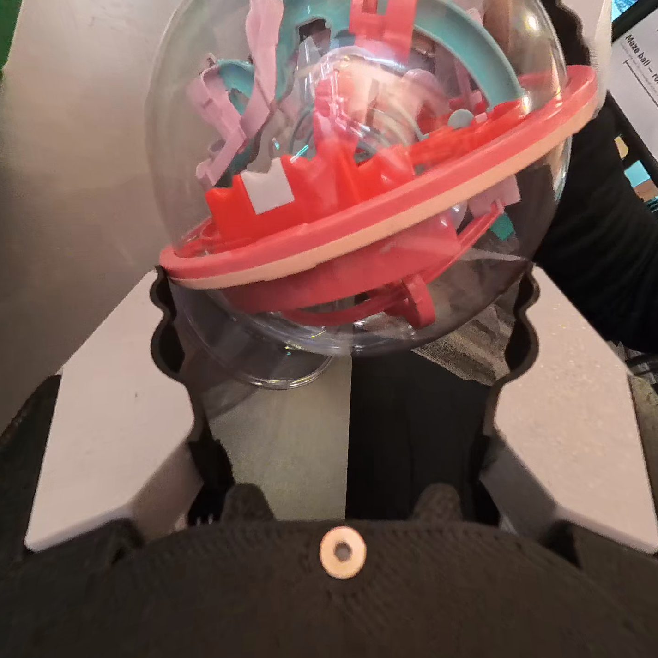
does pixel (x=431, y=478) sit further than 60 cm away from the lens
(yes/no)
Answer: No
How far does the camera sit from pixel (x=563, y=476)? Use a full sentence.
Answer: From where the picture was taken, pixel (x=563, y=476) is about 6.3 cm away.
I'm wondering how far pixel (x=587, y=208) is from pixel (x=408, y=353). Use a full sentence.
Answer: Pixel (x=587, y=208) lies at a distance from pixel (x=408, y=353) of about 20.9 cm.
